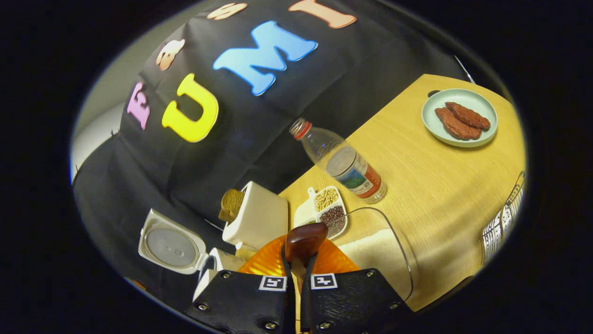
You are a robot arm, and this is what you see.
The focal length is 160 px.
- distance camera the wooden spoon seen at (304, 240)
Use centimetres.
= 8.7
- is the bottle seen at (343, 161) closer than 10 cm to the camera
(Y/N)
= N
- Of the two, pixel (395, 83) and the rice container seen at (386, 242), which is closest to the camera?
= rice container seen at (386, 242)
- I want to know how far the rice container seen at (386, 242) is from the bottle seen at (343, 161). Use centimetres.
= 17.3
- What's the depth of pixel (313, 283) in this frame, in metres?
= 0.059
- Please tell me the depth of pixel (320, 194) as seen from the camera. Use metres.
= 0.417
